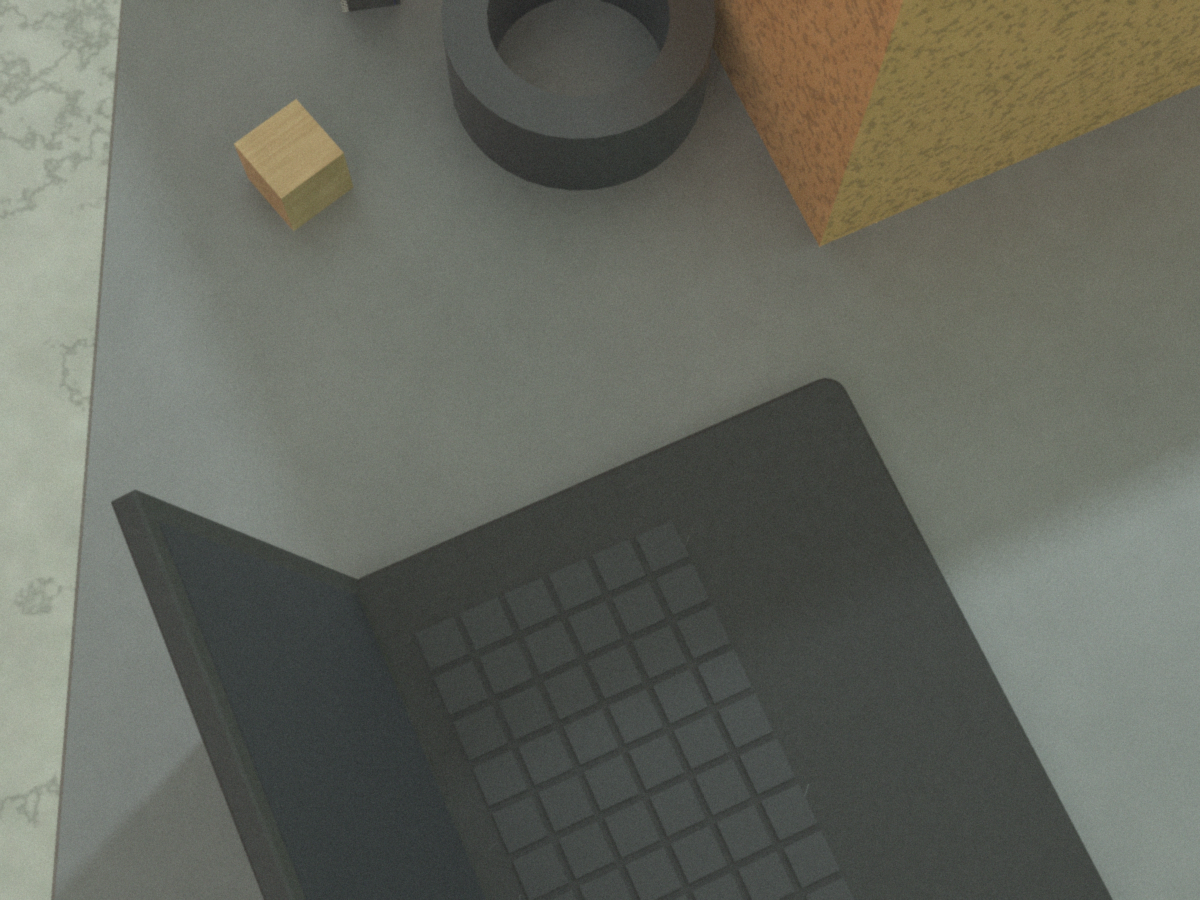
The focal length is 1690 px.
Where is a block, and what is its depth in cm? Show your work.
Position in the image: (294, 164)
Edges: (264, 122), (326, 206)
Size in pixels = √((326 - 264)² + (206 - 122)²) = 104 px
Physical size ≈ 4.3 cm
Depth = focal length × physical size / size in pixels = 1690 × 4.3 / 104 = 69.9 cm
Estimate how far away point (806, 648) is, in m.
0.661
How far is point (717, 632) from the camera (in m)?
0.661
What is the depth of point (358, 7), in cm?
75.1
